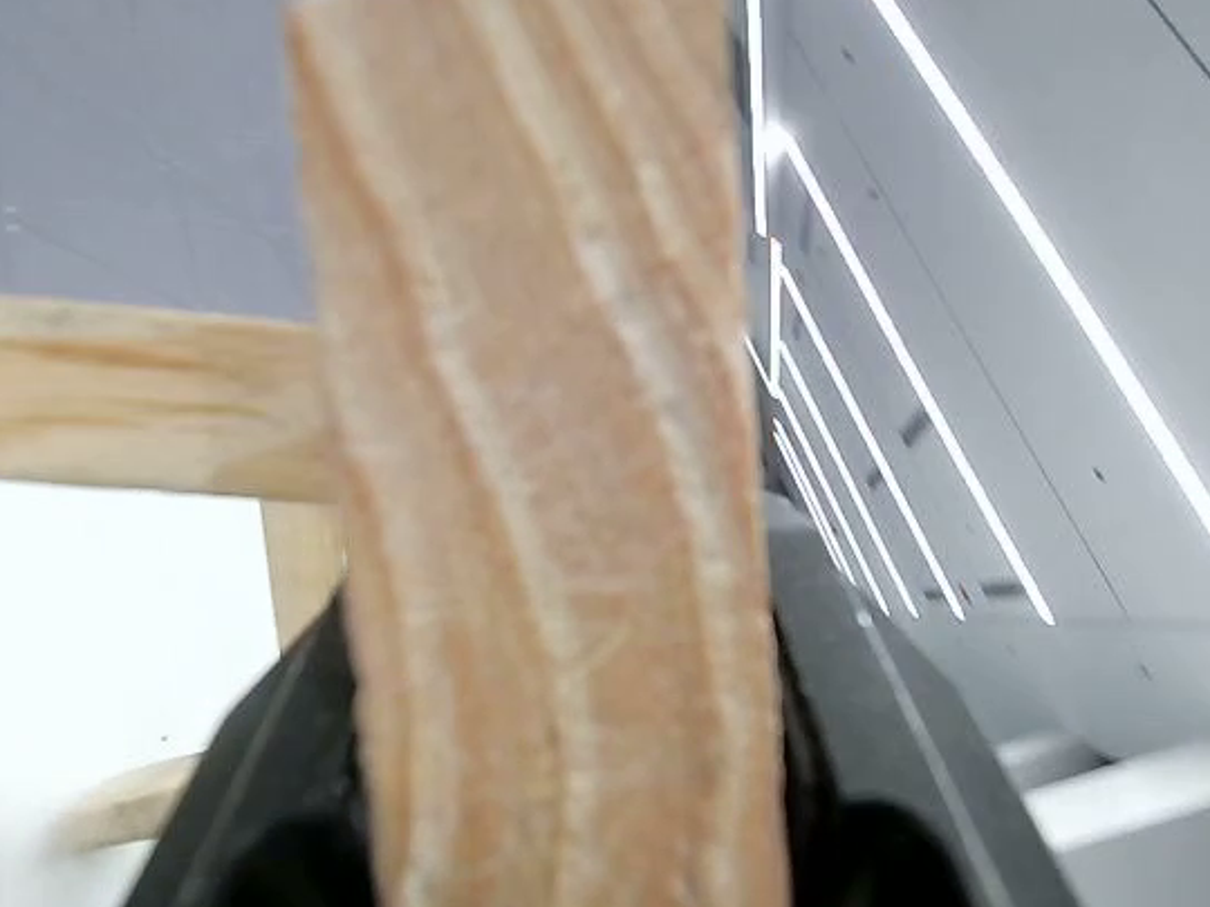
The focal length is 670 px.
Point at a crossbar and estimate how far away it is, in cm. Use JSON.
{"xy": [48, 393], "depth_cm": 9.2}
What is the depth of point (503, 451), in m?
0.059
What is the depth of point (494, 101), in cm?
6.1
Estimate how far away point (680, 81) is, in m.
0.061
